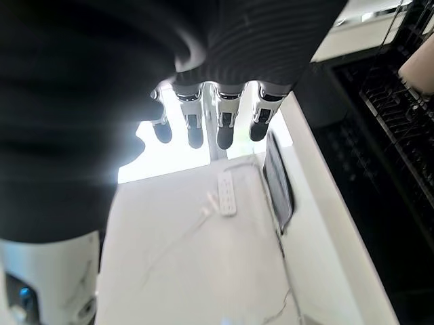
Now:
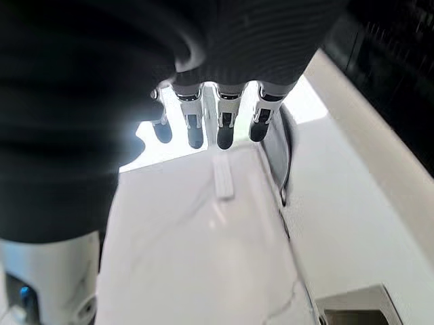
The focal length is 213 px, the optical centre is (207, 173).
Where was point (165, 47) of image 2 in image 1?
on the gripper
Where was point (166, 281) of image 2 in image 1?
[176, 289]
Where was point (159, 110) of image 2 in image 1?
on the gripper
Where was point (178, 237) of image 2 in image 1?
[186, 249]
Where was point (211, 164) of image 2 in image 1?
[216, 180]
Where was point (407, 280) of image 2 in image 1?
out of view
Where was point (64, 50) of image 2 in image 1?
on the gripper
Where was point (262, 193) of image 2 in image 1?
[262, 212]
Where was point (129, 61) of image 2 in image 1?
on the gripper
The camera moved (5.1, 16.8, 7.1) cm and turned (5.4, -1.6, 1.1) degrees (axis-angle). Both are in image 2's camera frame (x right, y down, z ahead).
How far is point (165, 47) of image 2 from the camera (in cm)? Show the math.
In image 1: it moves with the camera, so can't triangulate
Estimated depth ~ 5.6 cm
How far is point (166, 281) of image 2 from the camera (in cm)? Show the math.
In image 1: (176, 289)
Lens distortion: small
Corrected for the turn = (176, 289) rotated by (-5.4, 1.6, -1.1) degrees = (183, 317)
Parallax in y = 317 - 281 = 36 px
Pixels from centre = 317 - 173 = 144 px
Depth = (focal length * move down - pixels from centre * move ahead) / parallax = (213 * 16.8 - 144 * 7.1) / 36 = (3578.4 - 1022.4) / 36 = 2556 / 36 = 71.0 cm
